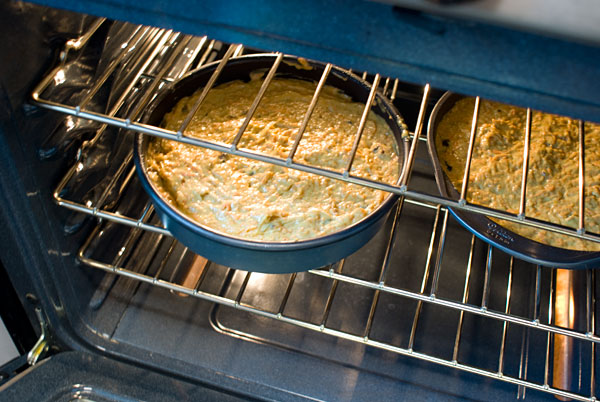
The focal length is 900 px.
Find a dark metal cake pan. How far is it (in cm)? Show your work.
Pixel: (258, 248)
Endpoints: (156, 98), (362, 244)
Span in the image = √((362 − 156)² + (244 − 98)²) = 252 px
True span ≈ 21.0 cm
Depth = focal length × true span / span in the image = 900 × 21.0 / 252 = 75.0 cm
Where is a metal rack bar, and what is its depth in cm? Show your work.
Pixel: (459, 306)
Endpoints: (311, 270), (599, 340)
Span in the image = √((599 − 311)² + (340 − 270)²) = 296 px
True span ≈ 26.1 cm
Depth = focal length × true span / span in the image = 900 × 26.1 / 296 = 79.4 cm
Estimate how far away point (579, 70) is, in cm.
56.7
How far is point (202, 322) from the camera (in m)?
0.90
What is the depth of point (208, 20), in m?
0.61
